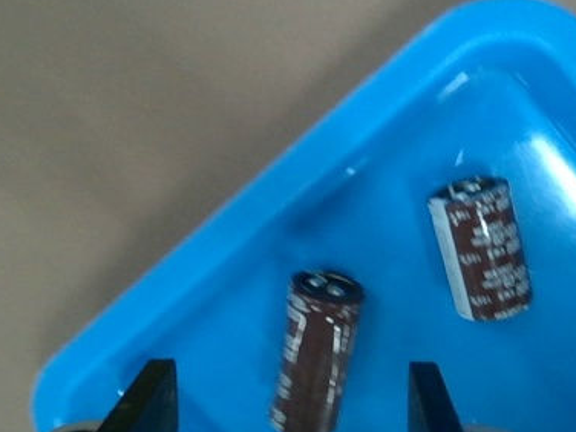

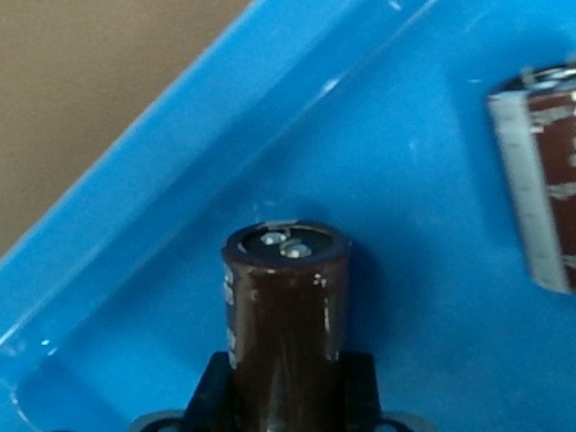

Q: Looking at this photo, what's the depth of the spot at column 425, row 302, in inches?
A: 6.3 inches
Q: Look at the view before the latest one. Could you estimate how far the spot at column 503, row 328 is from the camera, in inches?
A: 9.5 inches
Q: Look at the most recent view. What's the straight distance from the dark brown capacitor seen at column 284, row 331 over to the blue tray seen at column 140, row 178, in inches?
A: 1.8 inches
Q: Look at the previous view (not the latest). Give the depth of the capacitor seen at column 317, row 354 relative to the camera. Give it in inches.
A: 8.9 inches
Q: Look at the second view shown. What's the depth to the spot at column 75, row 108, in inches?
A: 6.2 inches
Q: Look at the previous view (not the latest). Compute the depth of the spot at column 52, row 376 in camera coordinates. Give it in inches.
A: 9.4 inches
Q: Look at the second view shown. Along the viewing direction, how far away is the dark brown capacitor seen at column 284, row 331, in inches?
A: 5.2 inches
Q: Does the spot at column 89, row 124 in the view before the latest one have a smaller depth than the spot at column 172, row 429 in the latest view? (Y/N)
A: N
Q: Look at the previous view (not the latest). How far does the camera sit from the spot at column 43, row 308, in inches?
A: 10.8 inches
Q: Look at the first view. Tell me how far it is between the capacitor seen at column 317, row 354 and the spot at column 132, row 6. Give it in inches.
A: 6.0 inches
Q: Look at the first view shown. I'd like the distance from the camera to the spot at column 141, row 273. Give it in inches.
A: 10.3 inches
